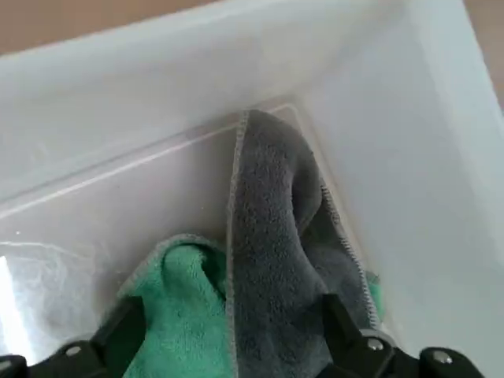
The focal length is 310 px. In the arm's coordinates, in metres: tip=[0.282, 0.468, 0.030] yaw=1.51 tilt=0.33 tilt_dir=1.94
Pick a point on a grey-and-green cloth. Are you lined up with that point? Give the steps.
Grey-and-green cloth: pixel (272, 237)
Going straight down, the gripper lands at: (236, 296)
Offset right in the picture: about 0.012 m
Offset up in the picture: about 0.033 m
Picture right, in the arm's axes = (cos(yaw), sin(yaw)) = (cos(1.51), sin(1.51)) = (0.061, 0.998)
Picture up, in the arm's axes = (-sin(yaw), cos(yaw)) = (-0.998, 0.061)
Move = offset right * picture right + offset up * picture up = 0.012 * (0.061, 0.998) + 0.033 * (-0.998, 0.061) = (-0.032, 0.014) m
New position = tip + move = (0.282, 0.468) + (-0.032, 0.014) = (0.250, 0.482) m
Distance to move = sqrt((-0.032)^2 + 0.014^2) = 0.035 m
Lined up (within 0.02 m)? 0.035 >= 0.02, so no
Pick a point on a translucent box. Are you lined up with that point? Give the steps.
Translucent box: pixel (142, 79)
Going straight down, the gripper lands at: (236, 296)
Offset right in the picture: about -0.041 m
Offset up in the picture: about 0.089 m
Picture right, in the arm's axes = (cos(yaw), sin(yaw)) = (cos(1.51), sin(1.51)) = (0.061, 0.998)
Picture up, in the arm's axes = (-sin(yaw), cos(yaw)) = (-0.998, 0.061)
Move = offset right * picture right + offset up * picture up = -0.041 * (0.061, 0.998) + 0.089 * (-0.998, 0.061) = (-0.091, -0.035) m
New position = tip + move = (0.282, 0.468) + (-0.091, -0.035) = (0.191, 0.433) m
Distance to move = sqrt((-0.091)^2 + (-0.035)^2) = 0.097 m
Lined up (within 0.02 m)? 0.097 >= 0.02, so no
